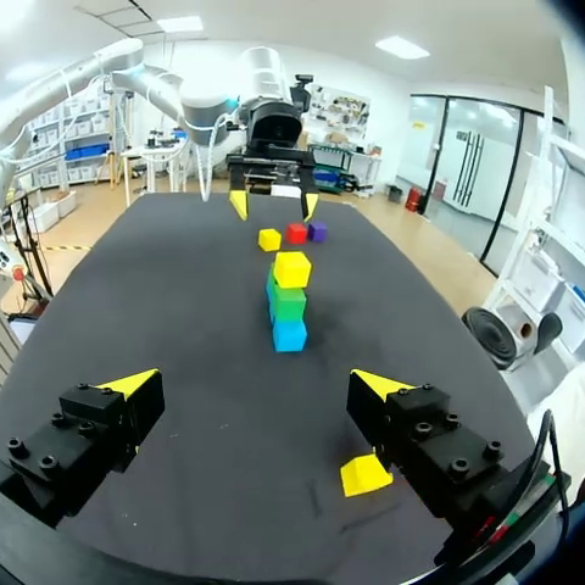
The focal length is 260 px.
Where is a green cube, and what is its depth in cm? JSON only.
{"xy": [288, 304], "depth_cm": 26.7}
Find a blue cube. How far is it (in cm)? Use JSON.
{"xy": [290, 334], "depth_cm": 27.0}
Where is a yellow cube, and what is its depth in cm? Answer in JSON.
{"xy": [290, 267], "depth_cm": 26.8}
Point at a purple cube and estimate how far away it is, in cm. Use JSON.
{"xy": [318, 230], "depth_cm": 52.1}
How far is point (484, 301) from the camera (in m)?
1.873
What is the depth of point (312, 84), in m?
3.467
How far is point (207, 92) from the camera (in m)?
0.362
